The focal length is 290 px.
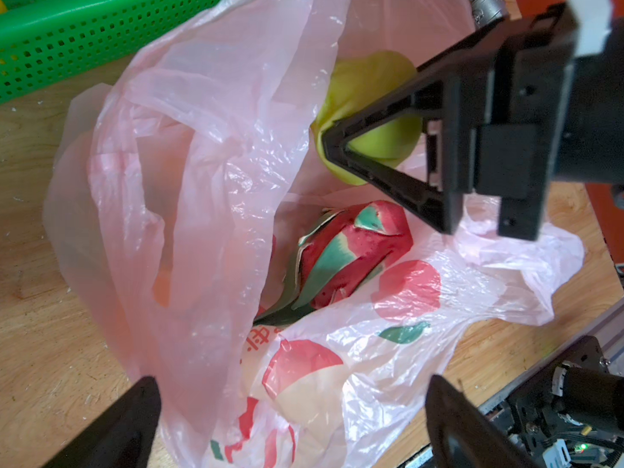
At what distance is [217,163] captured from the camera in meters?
0.13

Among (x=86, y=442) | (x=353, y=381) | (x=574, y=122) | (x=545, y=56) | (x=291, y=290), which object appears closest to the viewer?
(x=86, y=442)

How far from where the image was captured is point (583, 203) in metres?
0.52

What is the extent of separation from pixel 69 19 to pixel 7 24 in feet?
0.10

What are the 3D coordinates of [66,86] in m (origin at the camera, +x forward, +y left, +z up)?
(0.229, 0.212, 0.119)

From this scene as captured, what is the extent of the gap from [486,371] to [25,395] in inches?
17.96

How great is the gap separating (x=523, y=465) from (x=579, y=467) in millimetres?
519

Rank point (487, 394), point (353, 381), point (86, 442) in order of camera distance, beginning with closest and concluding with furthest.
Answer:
point (86, 442)
point (353, 381)
point (487, 394)

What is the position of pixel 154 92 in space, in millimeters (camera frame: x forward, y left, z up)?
(125, 73, 61)

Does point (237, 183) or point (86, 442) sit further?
point (237, 183)

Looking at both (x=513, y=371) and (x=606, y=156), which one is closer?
(x=606, y=156)

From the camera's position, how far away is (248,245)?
13.8 centimetres

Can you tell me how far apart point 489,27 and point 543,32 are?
0.07 m

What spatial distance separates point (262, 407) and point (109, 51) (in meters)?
0.28

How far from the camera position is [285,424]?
6.77 inches

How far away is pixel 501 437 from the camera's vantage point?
0.240 feet

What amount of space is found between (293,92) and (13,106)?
242 mm

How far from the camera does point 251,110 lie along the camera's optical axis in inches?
5.41

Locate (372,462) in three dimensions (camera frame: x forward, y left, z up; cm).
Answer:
(18.6, -3.7, -13.3)

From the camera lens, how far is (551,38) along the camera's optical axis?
9.8 centimetres

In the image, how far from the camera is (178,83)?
0.418 feet

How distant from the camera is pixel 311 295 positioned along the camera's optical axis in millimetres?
235

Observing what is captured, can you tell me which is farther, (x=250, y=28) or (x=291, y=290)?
(x=291, y=290)
